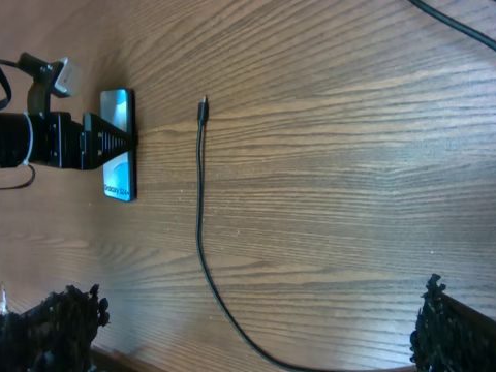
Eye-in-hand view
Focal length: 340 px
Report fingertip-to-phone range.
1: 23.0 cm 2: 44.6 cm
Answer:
2
